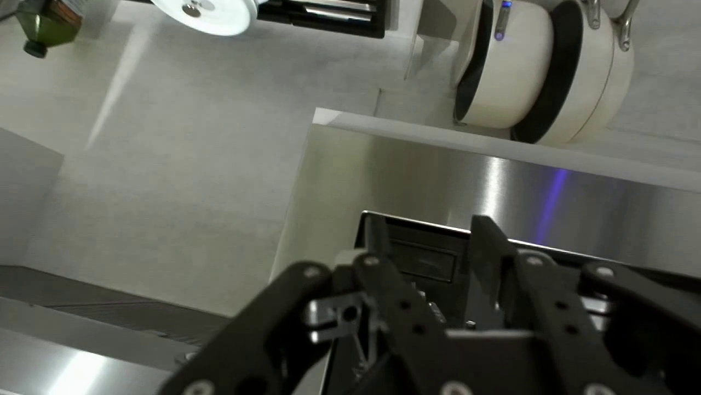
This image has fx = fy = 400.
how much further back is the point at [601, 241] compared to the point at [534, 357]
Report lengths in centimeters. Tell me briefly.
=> The range offset of the point at [601, 241] beyond the point at [534, 357] is 26.2 cm.
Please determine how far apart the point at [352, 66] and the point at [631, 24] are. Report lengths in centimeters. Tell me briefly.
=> The point at [631, 24] lies at a distance from the point at [352, 66] of about 62.4 cm.
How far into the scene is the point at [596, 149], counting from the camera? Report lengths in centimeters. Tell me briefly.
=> Along the camera's viewing axis, the point at [596, 149] is 97.2 cm out.
